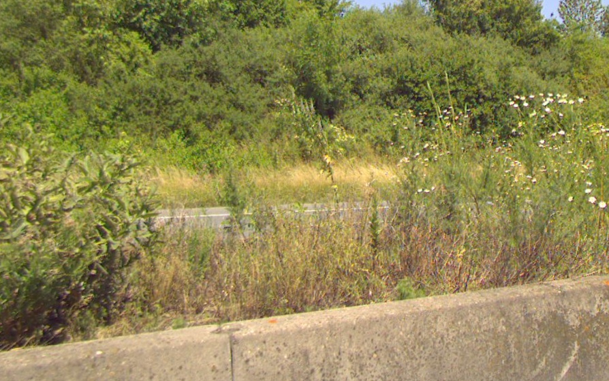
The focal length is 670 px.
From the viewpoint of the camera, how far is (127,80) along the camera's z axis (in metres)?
24.6

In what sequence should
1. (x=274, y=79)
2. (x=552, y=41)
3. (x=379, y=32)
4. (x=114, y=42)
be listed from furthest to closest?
(x=552, y=41)
(x=379, y=32)
(x=274, y=79)
(x=114, y=42)

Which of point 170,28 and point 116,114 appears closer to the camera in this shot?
point 116,114

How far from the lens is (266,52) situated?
28.6 m

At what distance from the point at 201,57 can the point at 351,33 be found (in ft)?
27.4

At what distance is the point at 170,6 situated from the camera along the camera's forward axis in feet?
88.3

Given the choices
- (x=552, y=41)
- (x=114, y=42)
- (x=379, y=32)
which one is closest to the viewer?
(x=114, y=42)

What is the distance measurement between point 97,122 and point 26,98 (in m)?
2.31

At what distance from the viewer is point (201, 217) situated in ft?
13.3

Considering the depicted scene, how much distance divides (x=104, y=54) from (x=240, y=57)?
203 inches

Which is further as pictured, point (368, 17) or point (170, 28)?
point (368, 17)

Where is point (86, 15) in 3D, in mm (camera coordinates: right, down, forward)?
(-8234, -6423, 26030)

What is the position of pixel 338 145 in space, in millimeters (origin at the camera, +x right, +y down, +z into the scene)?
(1413, -1729, 26764)

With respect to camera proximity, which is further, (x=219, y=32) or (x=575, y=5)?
(x=575, y=5)

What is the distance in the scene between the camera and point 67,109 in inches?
930

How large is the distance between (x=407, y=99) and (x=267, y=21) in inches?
377

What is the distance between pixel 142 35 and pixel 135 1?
133 cm

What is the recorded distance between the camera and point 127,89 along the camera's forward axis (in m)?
24.7

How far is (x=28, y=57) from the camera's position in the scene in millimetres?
23911

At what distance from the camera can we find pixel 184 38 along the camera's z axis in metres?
27.0

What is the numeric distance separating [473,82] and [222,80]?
11.2m

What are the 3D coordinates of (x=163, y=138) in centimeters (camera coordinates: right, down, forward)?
(-492, -181, 2422)

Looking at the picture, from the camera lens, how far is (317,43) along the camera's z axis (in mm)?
27315
